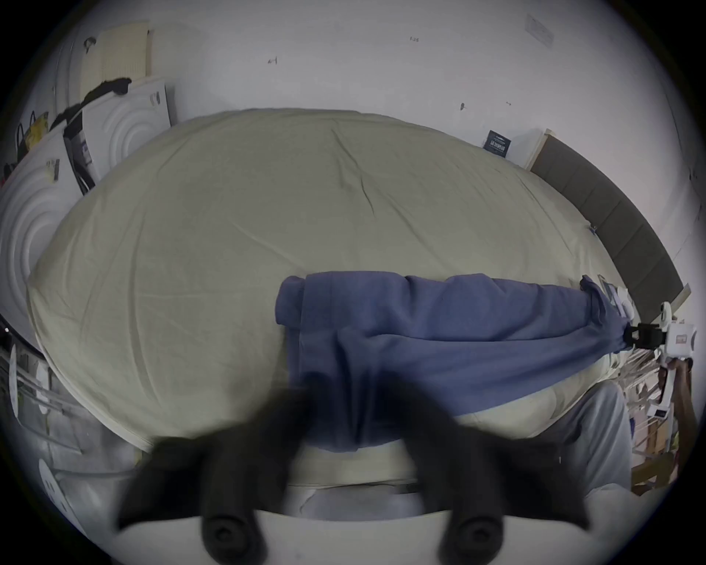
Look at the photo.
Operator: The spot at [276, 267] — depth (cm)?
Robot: ~18.6 cm
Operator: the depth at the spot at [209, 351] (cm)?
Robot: ~13.5 cm
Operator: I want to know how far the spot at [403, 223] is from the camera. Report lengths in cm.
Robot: ~24.2 cm
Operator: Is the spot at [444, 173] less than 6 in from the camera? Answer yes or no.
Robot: no
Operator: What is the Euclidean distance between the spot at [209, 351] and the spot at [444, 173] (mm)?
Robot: ~453 mm
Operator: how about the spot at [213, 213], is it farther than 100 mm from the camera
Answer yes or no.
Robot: yes
